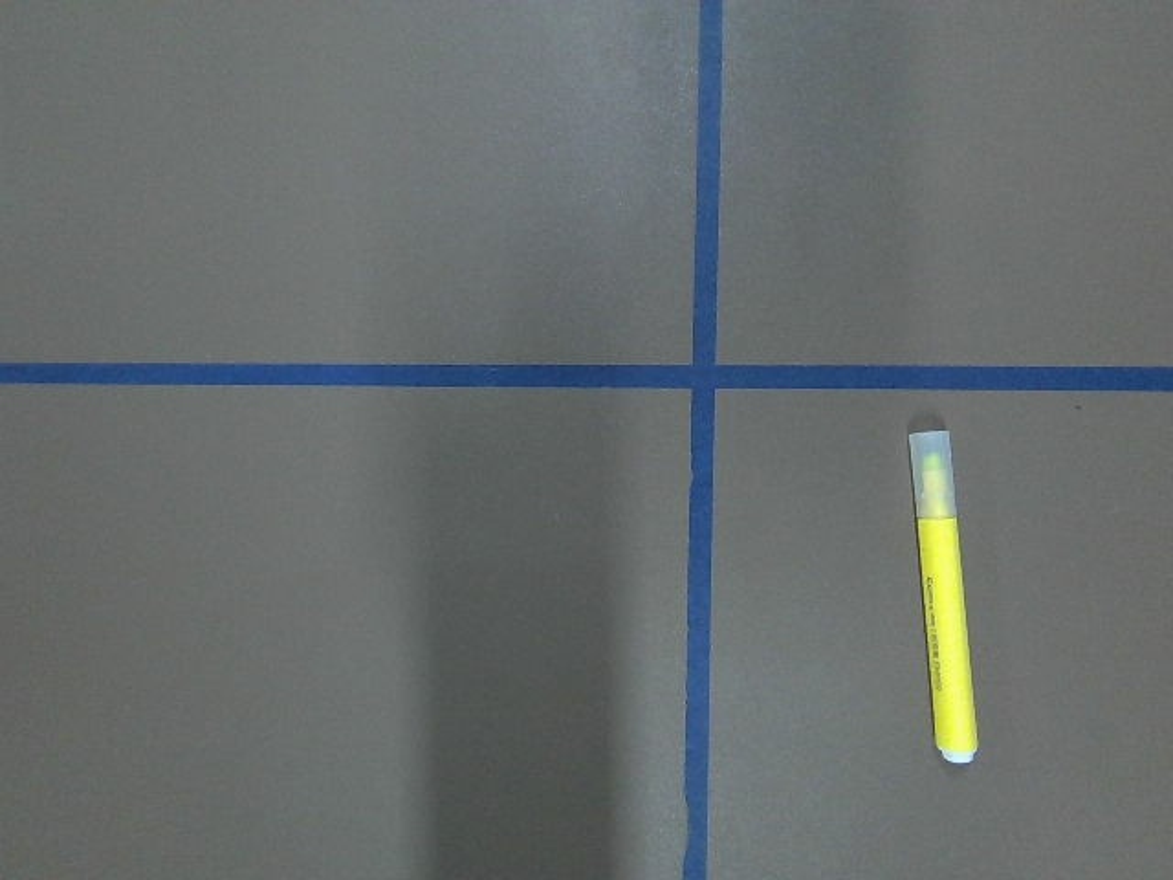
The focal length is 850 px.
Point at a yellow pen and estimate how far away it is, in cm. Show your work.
Location: (950, 679)
Opposite edges: (929, 431), (958, 763)
Apparent size = sqrt((958 - 929)^2 + (763 - 431)^2) = 333 px
Physical size ≈ 13.4 cm
Distance from the camera = focal length * physical size / apparent size = 850 * 13.4 / 333 = 34.2 cm
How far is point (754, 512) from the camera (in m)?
0.364
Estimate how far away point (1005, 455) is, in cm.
35.2
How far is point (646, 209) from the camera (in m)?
0.374
